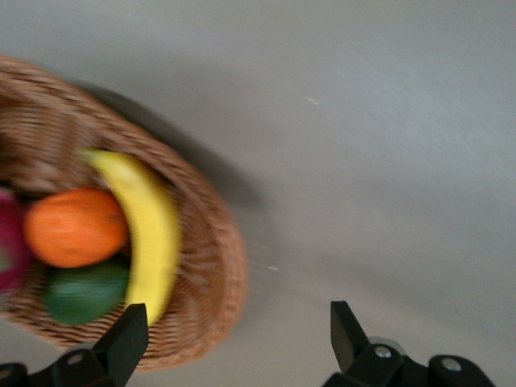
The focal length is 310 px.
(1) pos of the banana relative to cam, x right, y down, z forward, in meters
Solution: -0.097, 0.013, 0.273
